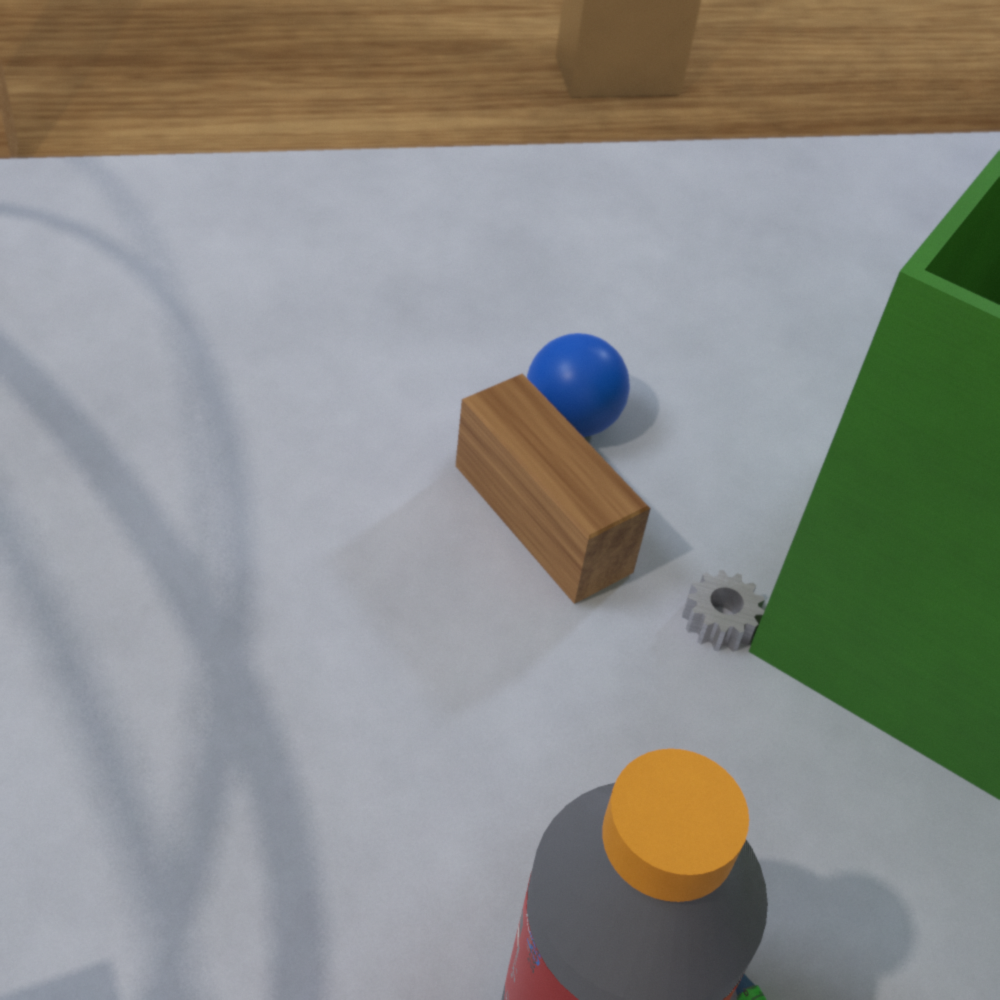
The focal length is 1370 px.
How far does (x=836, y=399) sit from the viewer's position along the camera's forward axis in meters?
0.562

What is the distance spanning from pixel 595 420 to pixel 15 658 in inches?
8.68

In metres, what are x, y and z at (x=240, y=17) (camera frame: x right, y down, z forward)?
(-0.356, -0.661, 1.877)

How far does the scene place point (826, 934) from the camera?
0.410 m

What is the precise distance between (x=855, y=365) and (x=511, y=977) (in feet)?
1.050

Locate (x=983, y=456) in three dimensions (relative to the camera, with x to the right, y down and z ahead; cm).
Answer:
(12.9, -1.2, 36.6)

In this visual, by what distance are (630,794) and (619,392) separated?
24.1cm

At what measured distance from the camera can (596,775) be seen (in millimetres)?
438

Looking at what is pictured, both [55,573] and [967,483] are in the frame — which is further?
[55,573]

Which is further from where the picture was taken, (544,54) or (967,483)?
(544,54)

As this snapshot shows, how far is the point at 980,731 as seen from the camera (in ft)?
1.415

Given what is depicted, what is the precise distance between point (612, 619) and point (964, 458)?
14.8cm

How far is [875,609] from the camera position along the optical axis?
1.397ft

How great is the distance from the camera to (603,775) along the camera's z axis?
1.438 feet

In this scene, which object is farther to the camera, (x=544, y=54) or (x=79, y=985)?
(x=544, y=54)

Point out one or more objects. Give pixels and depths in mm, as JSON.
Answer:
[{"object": "block", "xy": [550, 487], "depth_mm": 466}, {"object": "bottle", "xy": [643, 890], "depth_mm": 294}]

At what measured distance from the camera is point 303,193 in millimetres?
620

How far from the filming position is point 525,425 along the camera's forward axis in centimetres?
48.4
